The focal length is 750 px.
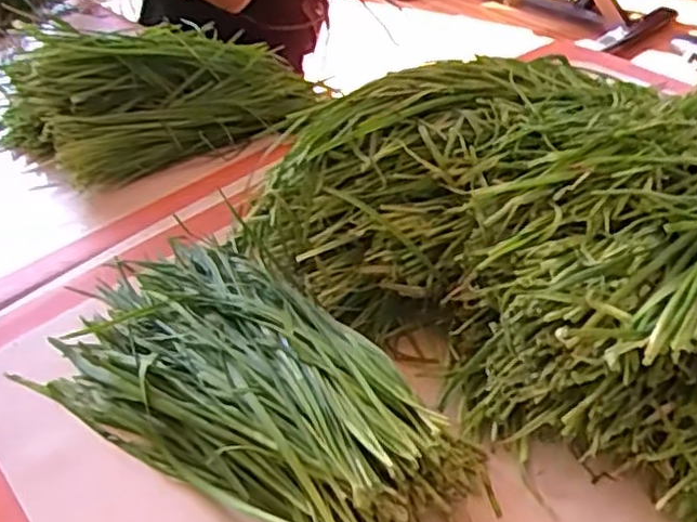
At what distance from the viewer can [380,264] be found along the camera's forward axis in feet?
1.735

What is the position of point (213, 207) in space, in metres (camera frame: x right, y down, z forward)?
(-0.121, -0.048, 0.670)

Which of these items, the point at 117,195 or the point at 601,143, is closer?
the point at 601,143

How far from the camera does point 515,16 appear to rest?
2497mm

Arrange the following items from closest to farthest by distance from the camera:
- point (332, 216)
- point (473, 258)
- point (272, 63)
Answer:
point (473, 258)
point (332, 216)
point (272, 63)

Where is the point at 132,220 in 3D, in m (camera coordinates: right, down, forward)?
(-0.201, -0.038, 0.695)

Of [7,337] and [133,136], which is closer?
[7,337]

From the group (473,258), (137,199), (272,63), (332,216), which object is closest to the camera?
(473,258)

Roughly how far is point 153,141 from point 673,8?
2.272 m

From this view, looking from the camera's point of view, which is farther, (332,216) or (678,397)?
(332,216)

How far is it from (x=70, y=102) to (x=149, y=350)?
12.48 inches

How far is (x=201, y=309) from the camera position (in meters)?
0.547

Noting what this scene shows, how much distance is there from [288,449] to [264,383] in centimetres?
4.9

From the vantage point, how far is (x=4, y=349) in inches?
22.51

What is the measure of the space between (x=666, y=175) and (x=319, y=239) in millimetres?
242

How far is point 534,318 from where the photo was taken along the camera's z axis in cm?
44.0

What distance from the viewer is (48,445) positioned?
501 mm

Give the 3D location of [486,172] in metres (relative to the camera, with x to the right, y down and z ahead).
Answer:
(0.102, -0.065, 0.553)

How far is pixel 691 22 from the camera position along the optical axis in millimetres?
2455

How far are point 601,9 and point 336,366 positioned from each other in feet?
7.945

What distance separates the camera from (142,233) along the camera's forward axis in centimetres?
66.5

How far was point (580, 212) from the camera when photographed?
0.495m

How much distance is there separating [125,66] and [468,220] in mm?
423
